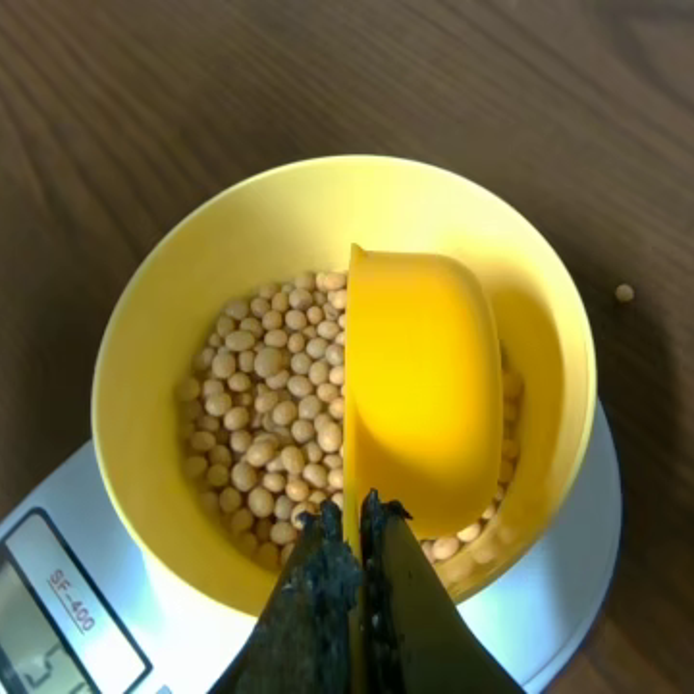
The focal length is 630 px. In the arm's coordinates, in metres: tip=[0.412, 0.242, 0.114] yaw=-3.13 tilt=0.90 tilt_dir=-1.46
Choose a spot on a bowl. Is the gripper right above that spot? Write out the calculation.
Bowl: pixel (280, 224)
Spot straight below the gripper: (383, 618)
Gap right in the picture ≈ -0.023 m
Gap up in the picture ≈ 0.100 m
Picture right, in the arm's axes = (cos(yaw), sin(yaw)) = (cos(-3.13), sin(-3.13)) = (-1.000, -0.012)
Picture up, in the arm's axes = (-sin(yaw), cos(yaw)) = (0.012, -1.000)
Move = gap right × picture right + gap up × picture up = -0.023 × (-1.000, -0.012) + 0.100 × (0.012, -1.000) = (0.024, -0.100) m
New position = tip + move = (0.412, 0.242) + (0.024, -0.100) = (0.436, 0.142) m
Length of the move = √(0.024² + (-0.100)²) = 0.103 m
Lined up (within 0.02 m)? 0.103 ≥ 0.02, so no
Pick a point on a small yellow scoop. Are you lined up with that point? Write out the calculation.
Small yellow scoop: pixel (423, 440)
Spot straight below the gripper: (383, 618)
Gap right in the picture ≈ 0.014 m
Gap up in the picture ≈ 0.024 m
Picture right, in the arm's axes = (cos(yaw), sin(yaw)) = (cos(-3.13), sin(-3.13)) = (-1.000, -0.012)
Picture up, in the arm's axes = (-sin(yaw), cos(yaw)) = (0.012, -1.000)
Move = gap right × picture right + gap up × picture up = 0.014 × (-1.000, -0.012) + 0.024 × (0.012, -1.000) = (-0.014, -0.024) m
New position = tip + move = (0.412, 0.242) + (-0.014, -0.024) = (0.398, 0.218) m
Length of the move = √((-0.014)² + (-0.024)²) = 0.028 m
Lined up (within 0.02 m)? 0.028 ≥ 0.02, so no
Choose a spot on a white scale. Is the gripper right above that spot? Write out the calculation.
White scale: pixel (45, 619)
Spot straight below the gripper: (383, 618)
Gap right in the picture ≈ -0.106 m
Gap up in the picture ≈ -0.002 m
Picture right, in the arm's axes = (cos(yaw), sin(yaw)) = (cos(-3.13), sin(-3.13)) = (-1.000, -0.012)
Picture up, in the arm's axes = (-sin(yaw), cos(yaw)) = (0.012, -1.000)
Move = gap right × picture right + gap up × picture up = -0.106 × (-1.000, -0.012) + (-0.002) × (0.012, -1.000) = (0.106, 0.003) m
New position = tip + move = (0.412, 0.242) + (0.106, 0.003) = (0.518, 0.245) m
Length of the move = √(0.106² + 0.003²) = 0.106 m
Lined up (within 0.02 m)? 0.106 ≥ 0.02, so no
